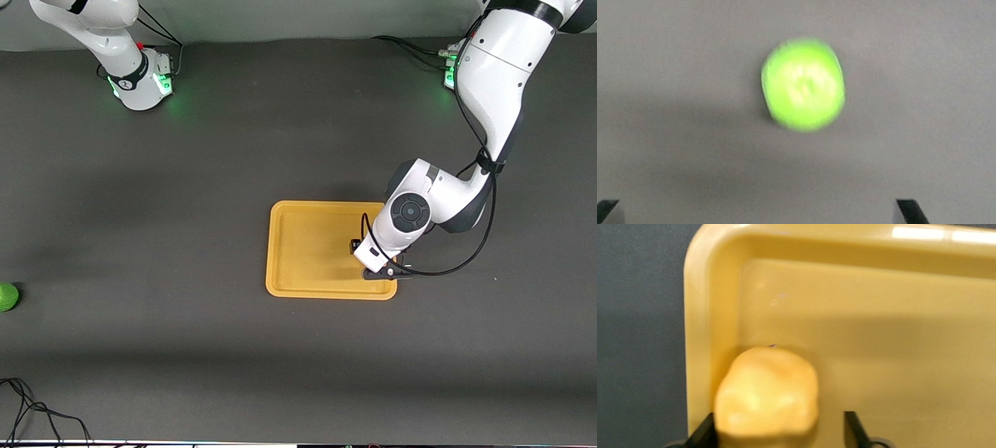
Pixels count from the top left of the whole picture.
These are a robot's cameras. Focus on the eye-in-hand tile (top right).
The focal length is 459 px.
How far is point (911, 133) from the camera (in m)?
0.409
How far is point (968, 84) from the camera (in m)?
0.405
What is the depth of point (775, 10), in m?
0.404
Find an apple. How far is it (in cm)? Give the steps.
Position in the image: (802, 81)
Endpoints: (792, 40), (814, 130)
Span in pixels = √((814 - 792)² + (130 - 40)²) = 93 px
Real span ≈ 7.3 cm
Depth = focal length · real span / span in pixels = 459 · 7.3 / 93 = 36.0 cm
